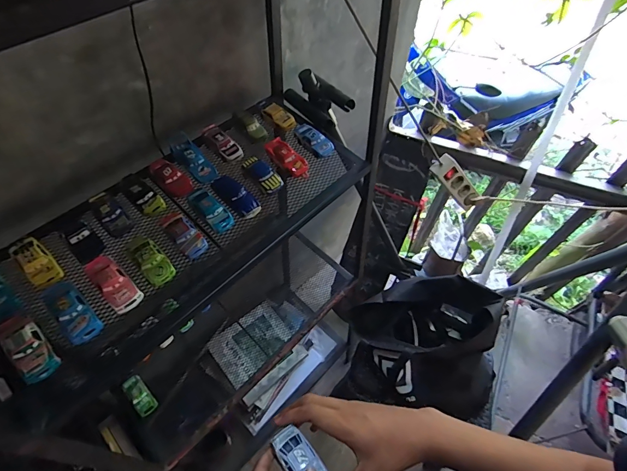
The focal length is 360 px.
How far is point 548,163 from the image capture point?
1132 millimetres

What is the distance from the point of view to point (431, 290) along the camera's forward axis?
1.021m

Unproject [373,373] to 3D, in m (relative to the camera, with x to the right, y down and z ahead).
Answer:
(0.165, 0.375, 0.988)

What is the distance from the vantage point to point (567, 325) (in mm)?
1636

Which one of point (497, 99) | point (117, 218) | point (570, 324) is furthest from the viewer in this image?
point (497, 99)

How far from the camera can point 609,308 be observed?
4.104 feet

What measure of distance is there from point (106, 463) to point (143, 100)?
508 mm

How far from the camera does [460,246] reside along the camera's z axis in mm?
1526

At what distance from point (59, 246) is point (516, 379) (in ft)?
5.148

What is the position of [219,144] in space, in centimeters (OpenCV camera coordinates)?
(-15.2, -14.7, 59.2)

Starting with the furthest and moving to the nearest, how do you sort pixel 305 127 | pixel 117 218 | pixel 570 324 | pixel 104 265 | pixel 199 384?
pixel 570 324, pixel 199 384, pixel 305 127, pixel 117 218, pixel 104 265

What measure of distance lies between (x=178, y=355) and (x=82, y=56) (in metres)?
0.917

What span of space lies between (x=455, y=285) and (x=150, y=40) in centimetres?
88.8

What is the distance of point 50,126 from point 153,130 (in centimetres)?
13.7

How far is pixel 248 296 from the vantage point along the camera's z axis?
1283 mm

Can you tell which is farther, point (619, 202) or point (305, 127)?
point (619, 202)

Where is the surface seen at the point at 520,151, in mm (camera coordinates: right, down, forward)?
(655, -265, 1122)

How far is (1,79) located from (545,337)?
1.913m

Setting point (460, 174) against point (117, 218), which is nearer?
point (117, 218)

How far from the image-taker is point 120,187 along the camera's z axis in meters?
0.547

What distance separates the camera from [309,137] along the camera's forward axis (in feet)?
1.991

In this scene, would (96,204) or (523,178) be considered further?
(523,178)

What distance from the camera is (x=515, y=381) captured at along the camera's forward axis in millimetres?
1416
